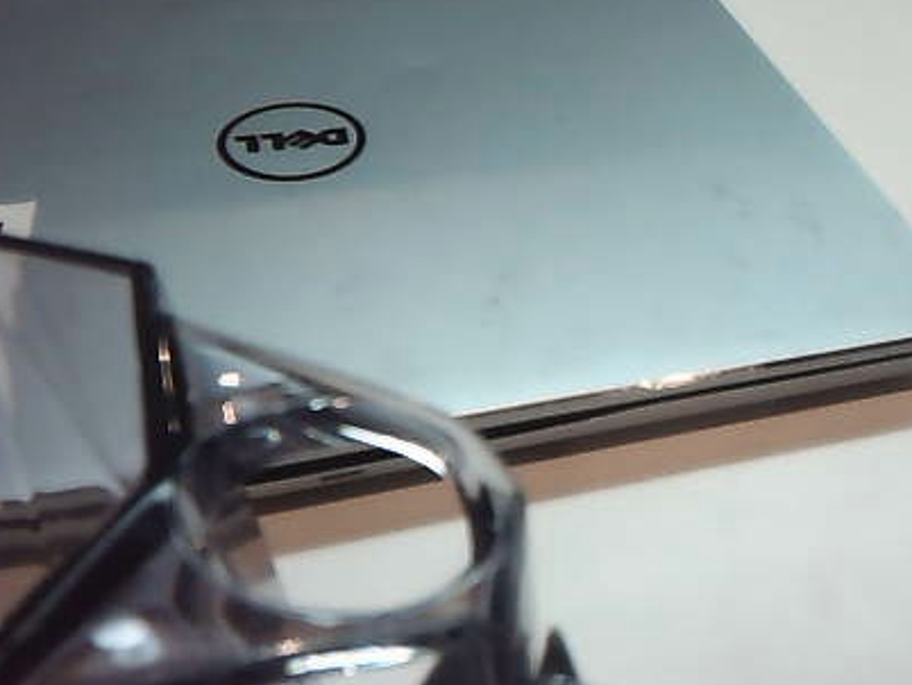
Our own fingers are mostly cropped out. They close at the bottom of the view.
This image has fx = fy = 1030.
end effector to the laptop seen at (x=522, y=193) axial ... 8 inches
